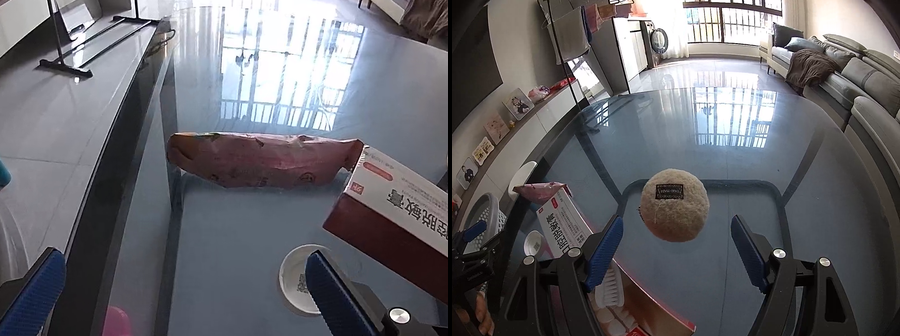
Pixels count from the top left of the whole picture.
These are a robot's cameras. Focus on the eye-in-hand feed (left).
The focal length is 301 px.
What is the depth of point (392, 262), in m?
0.144
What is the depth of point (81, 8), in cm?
149.4
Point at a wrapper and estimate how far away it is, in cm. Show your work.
Position in the image: (260, 165)
Endpoints: (263, 187), (264, 134)
Size in the image = √((264 - 263)² + (187 - 134)²) = 53 px
Physical size ≈ 3.3 cm
Depth = focal length × physical size / size in the image = 301 × 3.3 / 53 = 18.7 cm
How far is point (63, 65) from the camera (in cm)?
117.0
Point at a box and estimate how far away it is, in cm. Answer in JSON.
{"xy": [431, 236], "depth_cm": 12.4}
